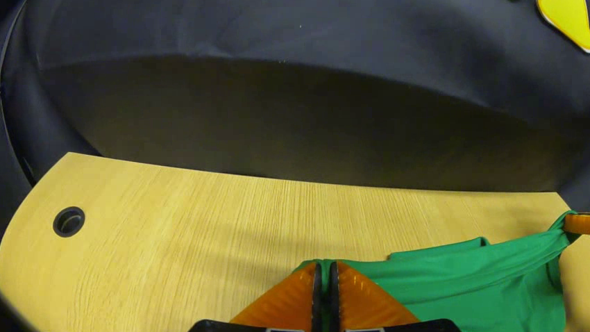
[request] For this image, is the camera closer to the wooden tabletop @ (172,233) or not, when compared with the surface at (191,183)?
[1] Yes
[2] No
[reply] [1] Yes
[request] Determine the additional camera distance of the surface at (346,170) over the surface at (401,44).
[1] 11.4 cm
[2] 19.1 cm
[reply] [1] 11.4 cm
[request] the surface at (310,15) further from lens than the surface at (380,257)
[1] No
[2] Yes
[reply] [1] No
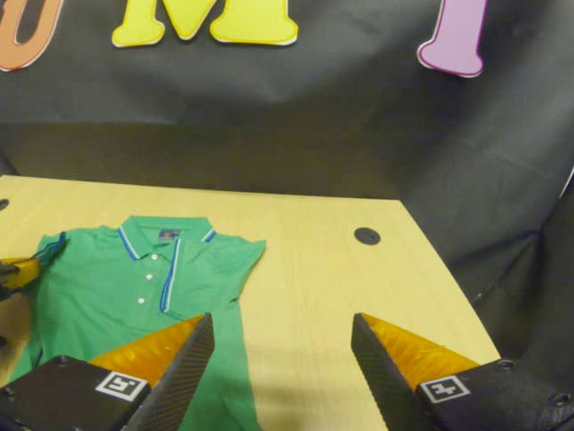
[request] For this image, is the camera closer to the shirt @ (125,295) or not, when compared with the surface at (313,177)?
[1] No
[2] Yes
[reply] [2] Yes
[request] Determine the additional camera distance of the surface at (203,99) over the surface at (325,35).
[1] 14.4 cm
[2] 7.2 cm
[3] 3.6 cm
[reply] [2] 7.2 cm
